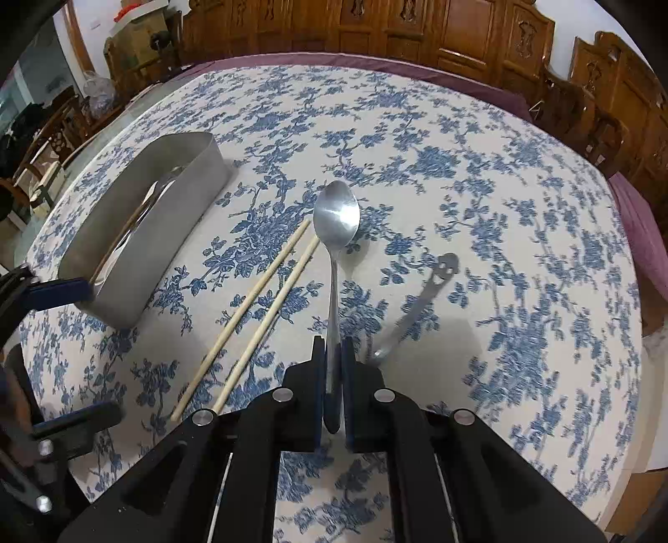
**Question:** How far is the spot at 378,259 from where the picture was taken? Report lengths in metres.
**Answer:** 0.194 m.

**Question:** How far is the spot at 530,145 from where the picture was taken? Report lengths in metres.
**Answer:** 0.276 m.

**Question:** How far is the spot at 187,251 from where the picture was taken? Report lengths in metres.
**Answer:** 0.209 m.

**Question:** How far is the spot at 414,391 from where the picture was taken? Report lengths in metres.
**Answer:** 0.150 m.

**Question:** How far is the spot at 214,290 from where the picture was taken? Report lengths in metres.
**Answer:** 0.189 m.

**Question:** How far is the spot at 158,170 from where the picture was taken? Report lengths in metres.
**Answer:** 0.252 m.

